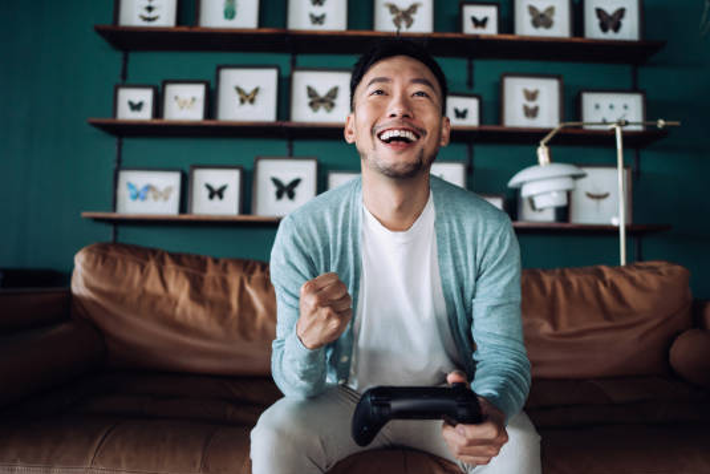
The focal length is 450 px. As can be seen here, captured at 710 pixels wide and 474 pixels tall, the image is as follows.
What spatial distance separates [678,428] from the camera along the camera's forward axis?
103 cm

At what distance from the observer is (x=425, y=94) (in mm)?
1051

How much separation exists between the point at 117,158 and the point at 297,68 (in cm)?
118

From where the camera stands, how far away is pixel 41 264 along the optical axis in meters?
2.68

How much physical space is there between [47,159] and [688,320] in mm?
3281

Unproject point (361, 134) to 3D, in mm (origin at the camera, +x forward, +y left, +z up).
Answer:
(1057, -17, 239)

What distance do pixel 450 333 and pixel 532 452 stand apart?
1.05ft

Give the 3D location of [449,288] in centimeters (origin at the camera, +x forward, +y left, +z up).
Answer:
(105, -22, -12)

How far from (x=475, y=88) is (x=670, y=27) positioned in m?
1.26

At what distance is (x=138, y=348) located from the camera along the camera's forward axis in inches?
59.2

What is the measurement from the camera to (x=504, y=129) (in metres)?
2.44

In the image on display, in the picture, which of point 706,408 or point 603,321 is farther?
point 603,321

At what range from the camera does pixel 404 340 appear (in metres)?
1.04

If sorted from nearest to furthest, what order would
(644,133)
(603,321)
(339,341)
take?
(339,341)
(603,321)
(644,133)

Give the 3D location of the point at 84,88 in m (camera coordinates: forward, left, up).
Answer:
(2.73, 1.59, 0.88)

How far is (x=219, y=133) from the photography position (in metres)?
2.63

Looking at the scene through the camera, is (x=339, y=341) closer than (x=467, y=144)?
Yes

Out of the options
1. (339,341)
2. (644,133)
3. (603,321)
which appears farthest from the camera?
(644,133)

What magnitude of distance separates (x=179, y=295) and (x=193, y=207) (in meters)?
1.15

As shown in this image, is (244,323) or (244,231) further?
(244,231)

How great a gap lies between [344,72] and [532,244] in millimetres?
1493

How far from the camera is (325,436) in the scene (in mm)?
892

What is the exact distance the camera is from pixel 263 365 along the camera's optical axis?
4.92ft
